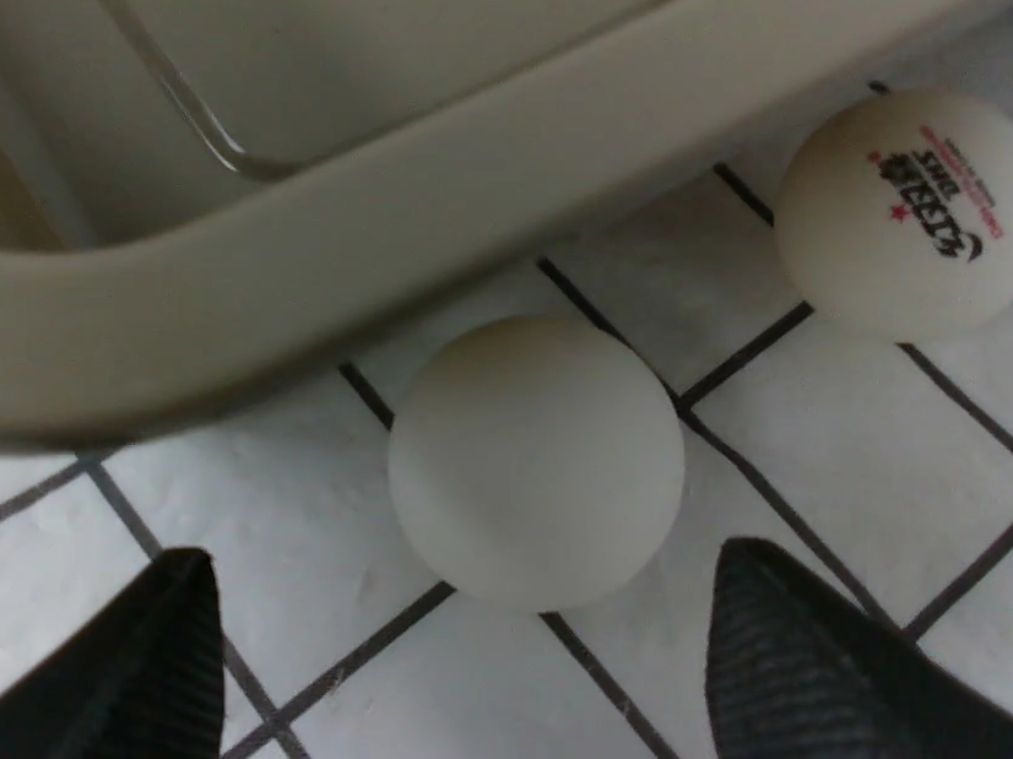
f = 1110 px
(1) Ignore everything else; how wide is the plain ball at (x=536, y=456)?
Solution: About 0.040 m.
